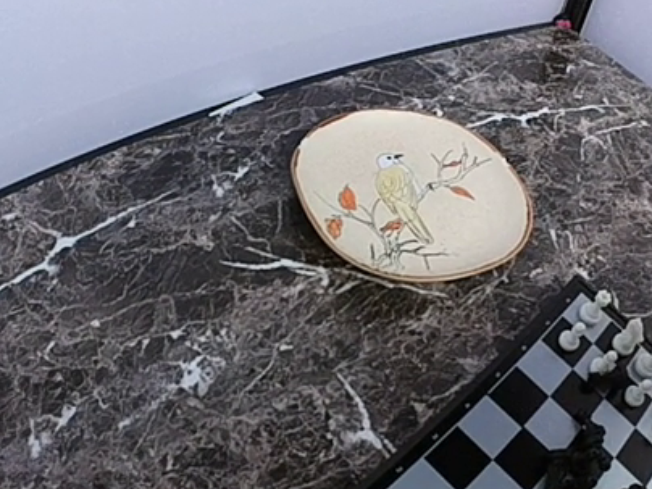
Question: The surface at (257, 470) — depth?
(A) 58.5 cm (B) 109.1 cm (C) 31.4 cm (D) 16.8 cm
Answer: (C)

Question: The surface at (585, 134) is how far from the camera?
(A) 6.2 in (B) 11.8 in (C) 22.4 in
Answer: (C)

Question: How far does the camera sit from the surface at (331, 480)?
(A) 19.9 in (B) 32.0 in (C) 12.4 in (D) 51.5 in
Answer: (C)

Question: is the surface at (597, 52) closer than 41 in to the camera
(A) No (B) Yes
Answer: (B)

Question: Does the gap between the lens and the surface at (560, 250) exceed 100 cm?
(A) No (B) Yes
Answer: (A)

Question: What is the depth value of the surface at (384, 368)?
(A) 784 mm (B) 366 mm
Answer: (B)

